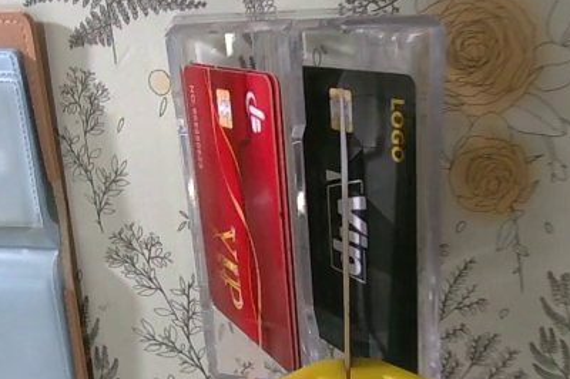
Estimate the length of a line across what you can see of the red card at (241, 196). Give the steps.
True size ~ 8.6 cm
Edge pixels: (229, 69), (256, 346)
Apparent size = sqrt((256 - 229)**2 + (346 - 69)**2) = 278 px
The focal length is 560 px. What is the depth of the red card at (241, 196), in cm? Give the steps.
Depth = focal length * true size / apparent size = 560 * 8.6 / 278 = 17.3 cm
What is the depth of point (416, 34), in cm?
11.7
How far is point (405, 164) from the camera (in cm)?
13.0
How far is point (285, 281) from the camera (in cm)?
15.1
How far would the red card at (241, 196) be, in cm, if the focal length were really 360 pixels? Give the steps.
Depth = focal length * true size / apparent size = 360 * 8.6 / 278 = 11.1 cm
